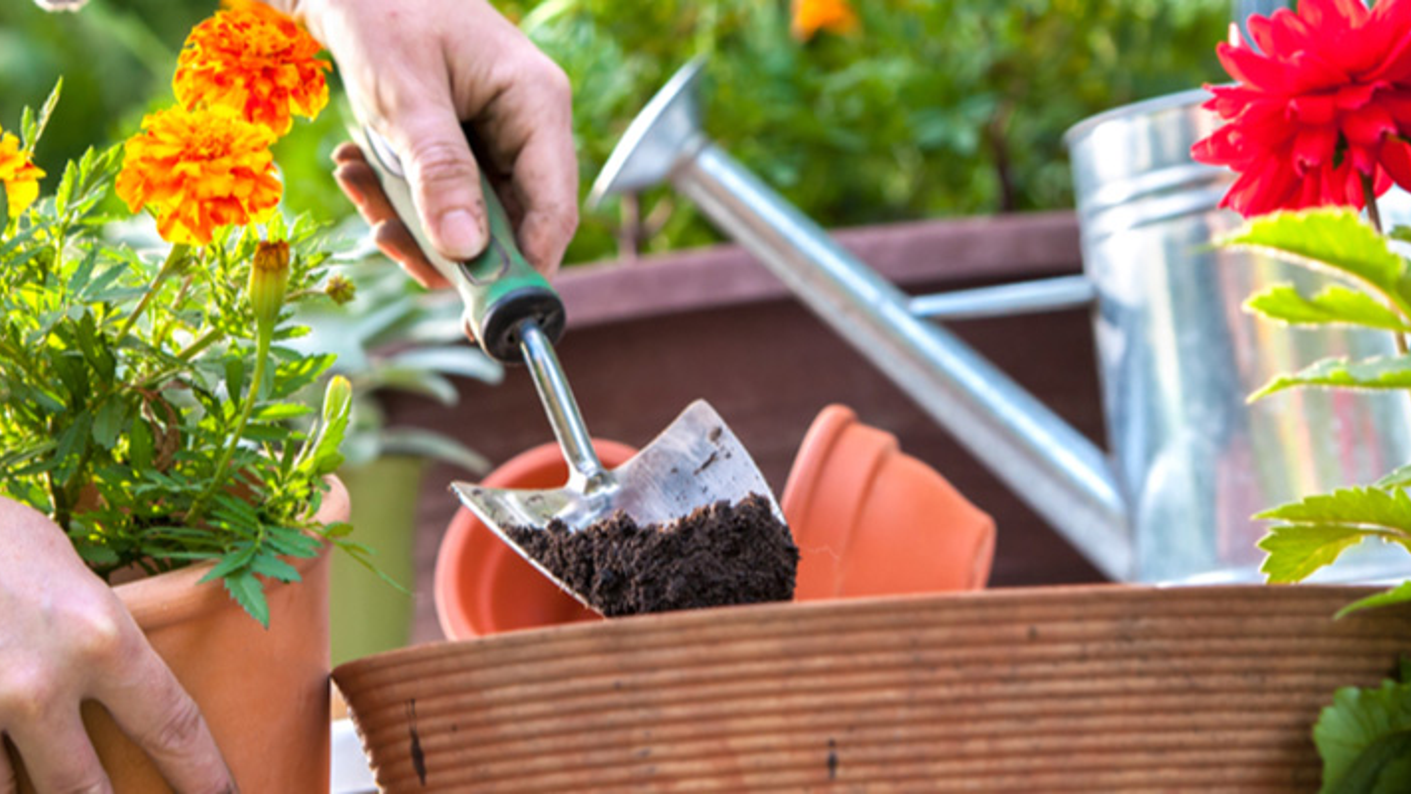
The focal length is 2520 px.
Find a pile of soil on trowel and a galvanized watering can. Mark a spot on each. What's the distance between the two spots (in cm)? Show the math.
Pile of soil on trowel: pixel (671, 558), depth ≈ 98.3 cm
Galvanized watering can: pixel (1144, 342), depth ≈ 146.1 cm
Offset across the image ≈ 28.4 cm
Depth offset = 146.1 - 98.3 = 47.8 cm
Total distance = √(offset across the image² + depth offset²) = √(28.4² + 47.8²) = 55.6 cm
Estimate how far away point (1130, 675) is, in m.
0.811
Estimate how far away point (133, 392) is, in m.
0.967
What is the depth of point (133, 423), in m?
0.960
